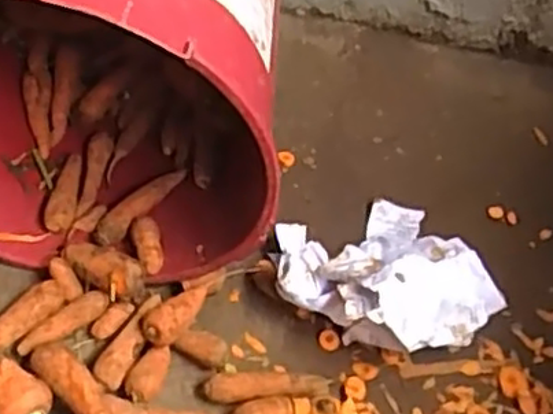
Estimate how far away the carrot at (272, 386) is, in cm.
89.6
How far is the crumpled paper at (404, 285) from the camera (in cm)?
97.4
